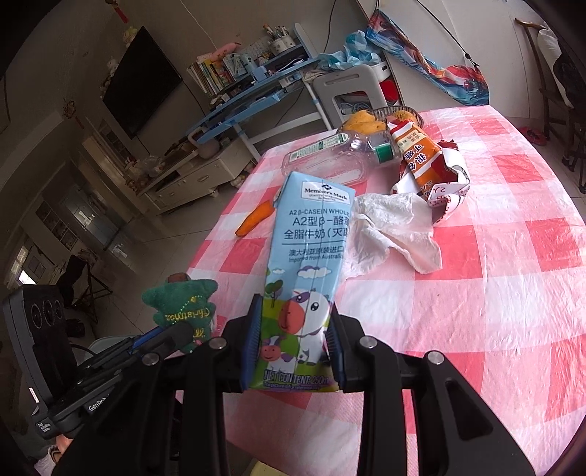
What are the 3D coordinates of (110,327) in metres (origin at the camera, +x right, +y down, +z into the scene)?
(-1.613, 0.725, 1.405)

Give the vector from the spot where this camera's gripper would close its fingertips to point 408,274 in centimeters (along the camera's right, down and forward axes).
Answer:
(8.6, -1.5, 2.4)

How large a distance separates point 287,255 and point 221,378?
0.065m

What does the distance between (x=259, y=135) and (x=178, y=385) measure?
1.532 metres

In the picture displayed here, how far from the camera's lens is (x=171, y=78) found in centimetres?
118.5

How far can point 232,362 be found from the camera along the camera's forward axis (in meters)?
0.071

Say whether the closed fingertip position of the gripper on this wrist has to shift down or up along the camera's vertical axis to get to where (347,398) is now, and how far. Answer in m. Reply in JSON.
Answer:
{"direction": "down", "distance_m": 0.060}

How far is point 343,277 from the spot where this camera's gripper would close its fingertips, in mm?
63

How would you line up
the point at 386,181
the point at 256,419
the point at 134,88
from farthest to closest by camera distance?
1. the point at 134,88
2. the point at 386,181
3. the point at 256,419

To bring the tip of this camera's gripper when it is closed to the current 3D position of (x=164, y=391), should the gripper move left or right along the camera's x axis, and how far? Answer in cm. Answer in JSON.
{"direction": "left", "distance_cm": 4.7}

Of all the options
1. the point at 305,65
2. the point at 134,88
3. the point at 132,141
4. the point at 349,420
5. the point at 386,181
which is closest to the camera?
the point at 349,420

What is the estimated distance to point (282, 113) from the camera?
4.255 feet

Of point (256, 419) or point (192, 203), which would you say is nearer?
point (256, 419)

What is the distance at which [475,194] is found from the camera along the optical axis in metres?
0.158

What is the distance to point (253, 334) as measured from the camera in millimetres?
88

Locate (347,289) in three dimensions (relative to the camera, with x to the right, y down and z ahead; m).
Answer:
(0.043, 0.034, 0.173)

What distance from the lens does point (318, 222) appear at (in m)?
0.113

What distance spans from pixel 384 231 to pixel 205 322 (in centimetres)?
15.7

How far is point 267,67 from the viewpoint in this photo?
0.997 metres

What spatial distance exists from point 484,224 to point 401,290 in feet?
0.317

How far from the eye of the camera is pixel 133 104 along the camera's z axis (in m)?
1.443

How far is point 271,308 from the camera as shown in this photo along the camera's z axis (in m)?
0.101

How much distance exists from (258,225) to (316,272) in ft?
0.676

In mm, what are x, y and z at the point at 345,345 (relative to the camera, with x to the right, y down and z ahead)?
(20, 38, 79)

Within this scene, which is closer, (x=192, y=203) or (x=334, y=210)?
(x=334, y=210)

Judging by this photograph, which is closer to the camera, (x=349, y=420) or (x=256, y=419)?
(x=349, y=420)

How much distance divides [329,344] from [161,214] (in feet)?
9.440
